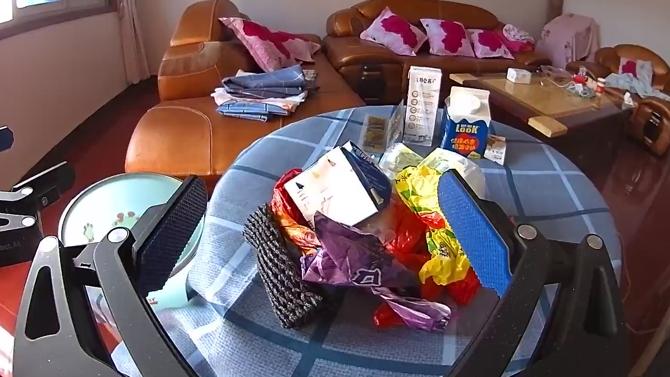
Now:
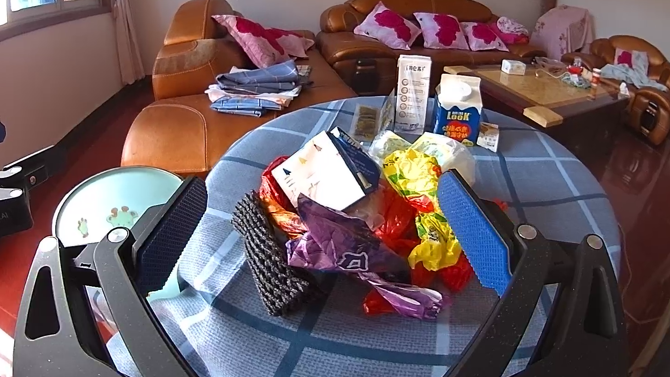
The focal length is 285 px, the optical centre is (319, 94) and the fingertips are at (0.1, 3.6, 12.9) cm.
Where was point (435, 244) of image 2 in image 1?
[445, 259]
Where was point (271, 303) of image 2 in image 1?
[284, 316]
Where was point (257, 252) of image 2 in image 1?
[271, 266]
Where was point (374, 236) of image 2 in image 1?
[387, 251]
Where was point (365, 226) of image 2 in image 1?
[378, 242]
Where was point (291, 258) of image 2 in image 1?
[306, 273]
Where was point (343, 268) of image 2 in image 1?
[356, 283]
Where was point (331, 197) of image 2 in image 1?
[343, 211]
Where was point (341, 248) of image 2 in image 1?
[356, 265]
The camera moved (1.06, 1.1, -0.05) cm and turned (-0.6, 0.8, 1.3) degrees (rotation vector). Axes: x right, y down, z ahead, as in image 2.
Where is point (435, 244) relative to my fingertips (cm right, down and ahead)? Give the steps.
Same point in image 1: (445, 259)
Lens distortion: too large to triangulate
Depth by eye ≈ 18.1 cm
Right of the camera ≈ 8.8 cm
Down from the camera ≈ 11.3 cm
Offset = (right, down, depth) − fingertips = (8.8, 11.3, 18.1) − (0.1, 3.6, 12.9) = (8.7, 7.7, 5.2) cm
Between the fingers? no
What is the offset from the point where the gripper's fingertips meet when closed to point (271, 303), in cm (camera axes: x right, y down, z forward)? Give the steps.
Same point in image 1: (284, 316)
Lens distortion: too large to triangulate
Depth by eye ≈ 16.1 cm
Right of the camera ≈ -3.4 cm
Down from the camera ≈ 14.8 cm
Offset = (right, down, depth) − fingertips = (-3.4, 14.8, 16.1) − (0.1, 3.6, 12.9) = (-3.5, 11.2, 3.2) cm
Between the fingers? no
